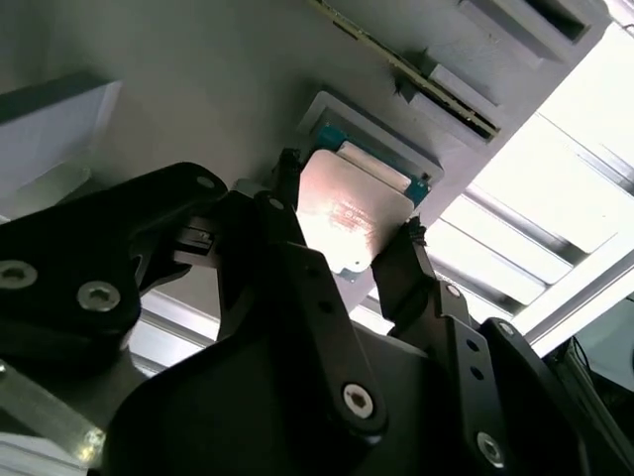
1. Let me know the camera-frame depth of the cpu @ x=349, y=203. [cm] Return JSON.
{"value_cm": 14}
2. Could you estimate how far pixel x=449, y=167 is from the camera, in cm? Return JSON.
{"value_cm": 16}
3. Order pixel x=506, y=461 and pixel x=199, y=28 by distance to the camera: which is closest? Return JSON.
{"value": "pixel x=506, y=461"}
